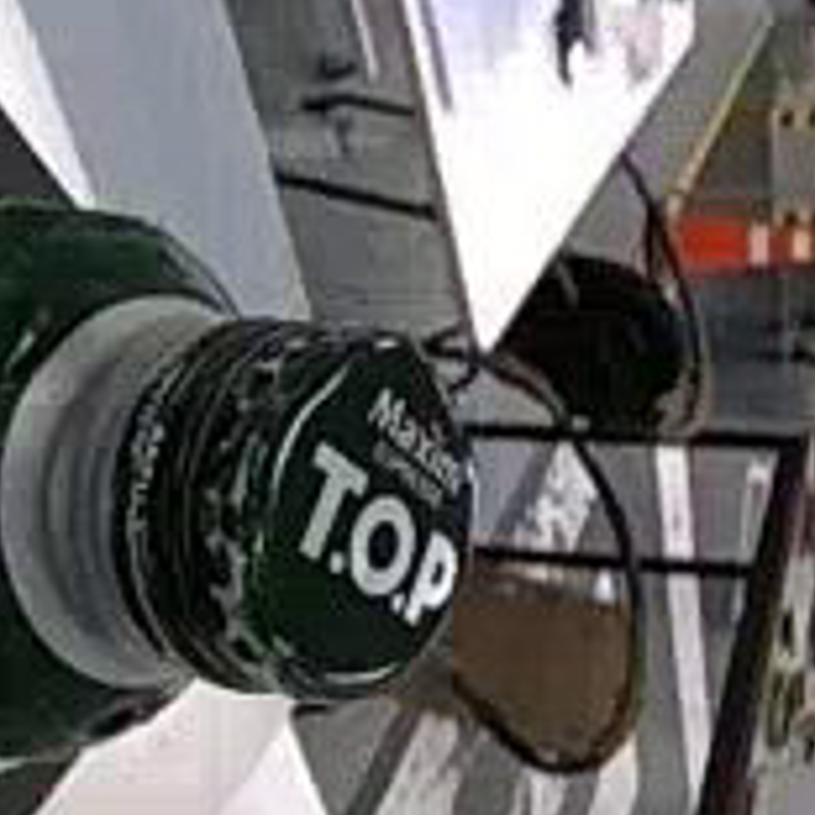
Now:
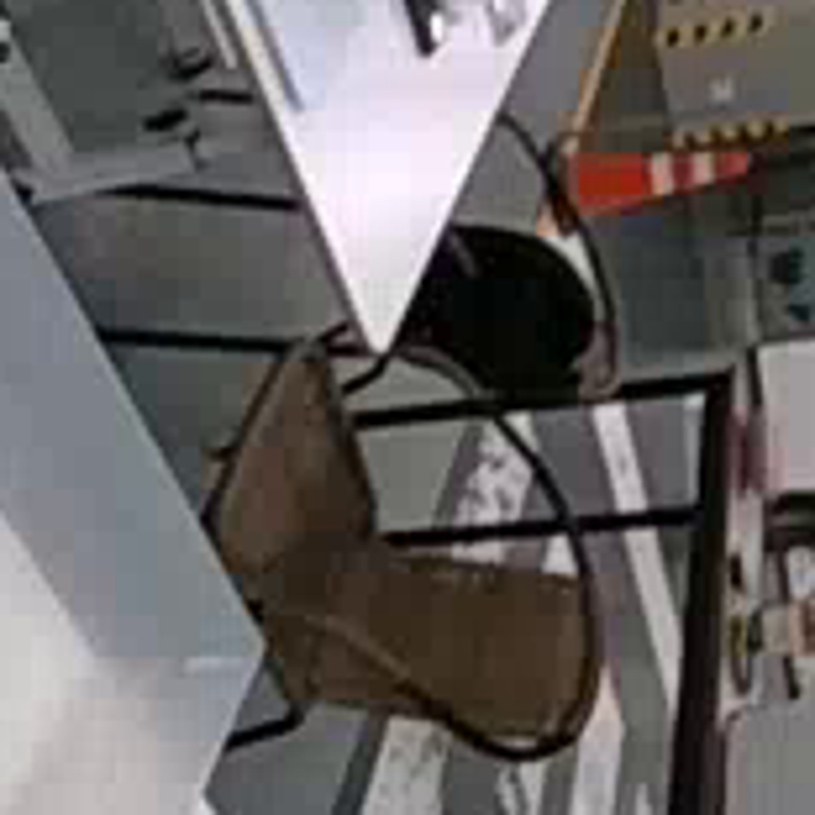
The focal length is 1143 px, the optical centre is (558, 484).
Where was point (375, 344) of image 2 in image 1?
[482, 345]
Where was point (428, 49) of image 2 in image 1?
[569, 78]
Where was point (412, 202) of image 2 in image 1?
[537, 210]
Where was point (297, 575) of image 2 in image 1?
hidden
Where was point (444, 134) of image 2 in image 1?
[572, 158]
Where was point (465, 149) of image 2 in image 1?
[587, 178]
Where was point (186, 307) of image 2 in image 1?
hidden
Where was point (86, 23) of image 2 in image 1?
[246, 15]
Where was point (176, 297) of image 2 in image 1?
hidden
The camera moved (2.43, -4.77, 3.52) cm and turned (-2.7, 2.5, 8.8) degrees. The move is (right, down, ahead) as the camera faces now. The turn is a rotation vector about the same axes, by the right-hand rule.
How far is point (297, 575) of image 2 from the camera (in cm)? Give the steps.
Match in image 1: hidden, so can't triangulate
Estimated depth ≈ 145.7 cm
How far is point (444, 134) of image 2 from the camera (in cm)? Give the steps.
Match in image 1: (572, 158)
Lens distortion: small
With the camera's turn undone = (572, 158) rotated by (2.7, -2.5, -8.8) degrees = (467, 104)
Shift in y = 104 - 134 = -30 px
Pixels from centre = 104 - 484 = -380 px
Depth = (focal length · move down - pixels from centre · move ahead) / shift = (1143 · (-4.77) - (-380) · 3.52) / (-30) = (-5452.11 - (-1337.6)) / (-30) = -4114.51 / (-30) = 137.2 cm
